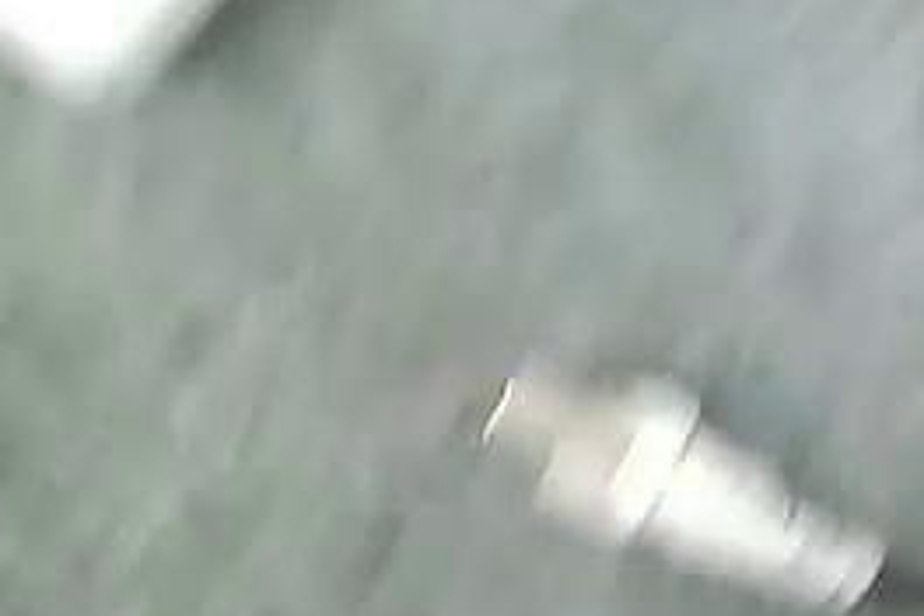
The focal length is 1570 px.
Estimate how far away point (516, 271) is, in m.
0.183
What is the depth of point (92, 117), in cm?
17.0
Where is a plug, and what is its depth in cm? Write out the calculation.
Pixel: (628, 467)
Opposite edges: (503, 396), (872, 580)
Apparent span = √((872 − 503)² + (580 − 396)²) = 412 px
Actual span ≈ 5.2 cm
Distance from the camera = focal length × actual span ÷ apparent span = 1570 × 5.2 ÷ 412 = 19.8 cm
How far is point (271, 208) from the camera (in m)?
0.176
